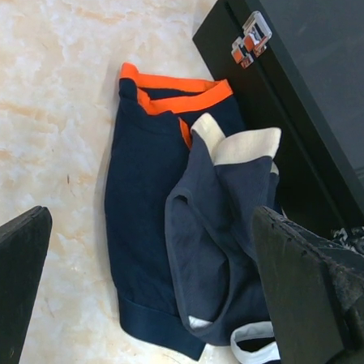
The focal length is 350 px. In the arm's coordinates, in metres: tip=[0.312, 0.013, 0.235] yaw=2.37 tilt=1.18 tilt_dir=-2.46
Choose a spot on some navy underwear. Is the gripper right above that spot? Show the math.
Navy underwear: at (139, 218)
Where the gripper would land: (91, 250)
Gap right in the picture ~ 0.043 m
Gap up in the picture ~ 0.031 m
Picture right, in the arm's axes = (cos(yaw), sin(yaw)) = (cos(2.37), sin(2.37)) = (-0.717, 0.697)
Picture up, in the arm's axes = (-sin(yaw), cos(yaw)) = (-0.697, -0.717)
Move = gap right * picture right + gap up * picture up = 0.043 * (-0.717, 0.697) + 0.031 * (-0.697, -0.717) = (-0.052, 0.008) m
New position = tip + move = (0.312, 0.013) + (-0.052, 0.008) = (0.260, 0.021) m
Length of the move = sqrt((-0.052)**2 + 0.008**2) = 0.053 m
Lined up (within 0.02 m)? 0.053 >= 0.02, so no
